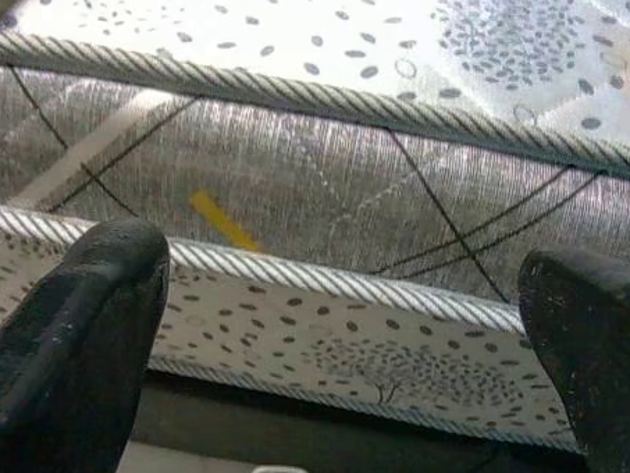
nearer the camera? the surface at (330,327) or the surface at (241,233)
Reply in plain English.
=> Looking at the surface at (330,327) and the surface at (241,233), the camera sits closer to the surface at (241,233).
Next, the distance between the surface at (241,233) and the surface at (49,117). Reply in plain English.
=> The Euclidean distance from the surface at (241,233) to the surface at (49,117) measures 8.5cm.
Judging from the image, how far is the surface at (330,327) from the surface at (434,56)? Reply in plain English.
=> Taking depth into account, the surface at (330,327) and the surface at (434,56) are 12.6cm apart.
Report the depth value at the surface at (595,242). Reply in plain English.
=> The photo places the surface at (595,242) at a depth of 20.4cm.
The surface at (88,79) and the surface at (595,242): distance? Reply in plain English.
=> Going straight from the surface at (88,79) to the surface at (595,242) covers 19.6cm.
I want to know how far the surface at (192,150) is from the camera. Reply in plain English.
=> The camera sees the surface at (192,150) at a depth of 20.8cm.
Is the surface at (49,117) nearer than 16cm to the camera or not? (yes/no)
=> No.
